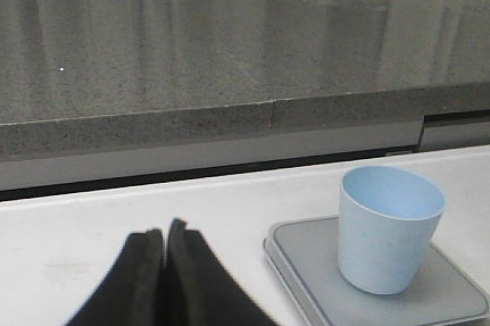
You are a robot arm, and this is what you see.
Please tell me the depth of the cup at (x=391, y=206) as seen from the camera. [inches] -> about 17.9 inches
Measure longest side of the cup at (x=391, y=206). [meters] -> about 0.100 meters
